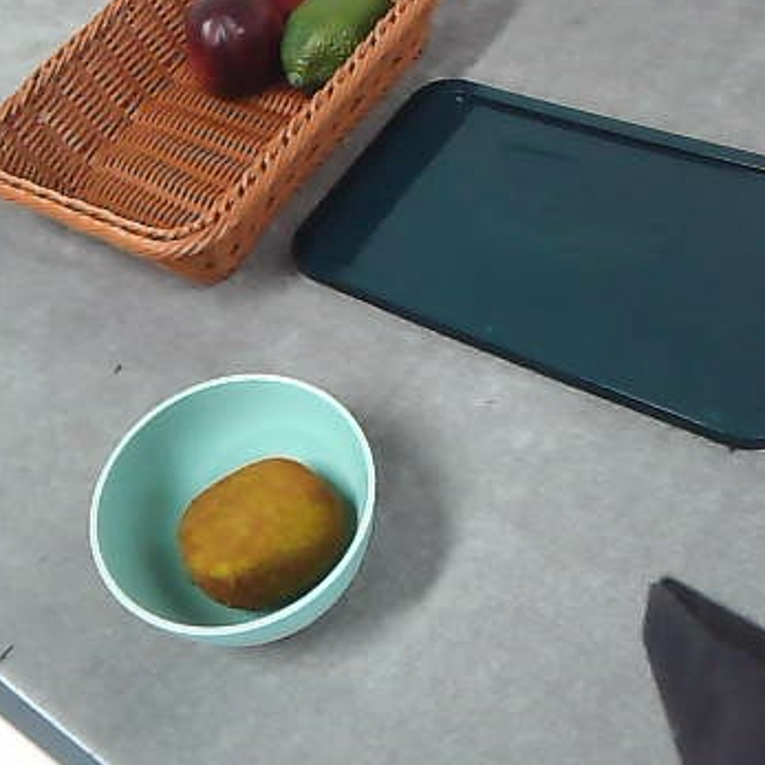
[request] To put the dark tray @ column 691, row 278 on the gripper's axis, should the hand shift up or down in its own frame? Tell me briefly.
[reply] It's down.
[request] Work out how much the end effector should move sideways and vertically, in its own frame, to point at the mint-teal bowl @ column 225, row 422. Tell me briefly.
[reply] It's 2.5 cm left and 11.0 cm down.
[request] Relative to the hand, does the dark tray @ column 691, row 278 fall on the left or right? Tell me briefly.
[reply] The dark tray lies to the gripper's right.
